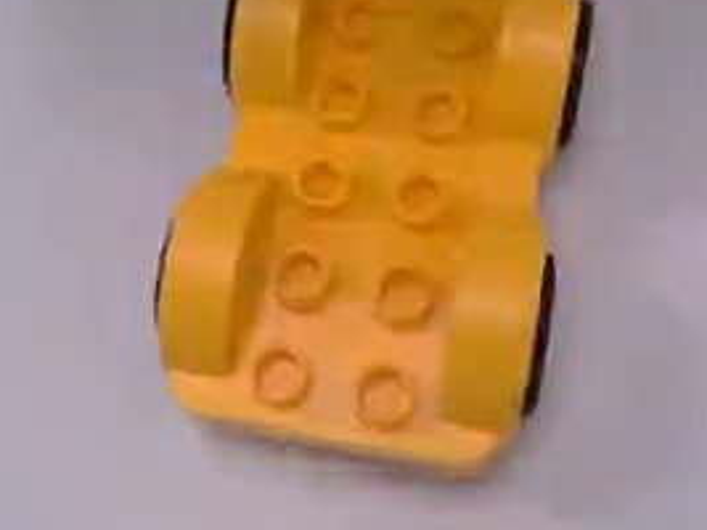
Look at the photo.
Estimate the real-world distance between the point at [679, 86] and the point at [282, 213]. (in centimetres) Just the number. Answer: 8.1
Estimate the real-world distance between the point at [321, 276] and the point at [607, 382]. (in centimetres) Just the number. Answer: 5.3
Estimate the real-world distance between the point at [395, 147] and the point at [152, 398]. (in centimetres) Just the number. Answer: 6.0
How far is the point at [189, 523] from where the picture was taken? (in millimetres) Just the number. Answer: 170
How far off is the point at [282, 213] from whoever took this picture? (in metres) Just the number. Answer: 0.163
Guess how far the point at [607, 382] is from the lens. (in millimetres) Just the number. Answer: 175
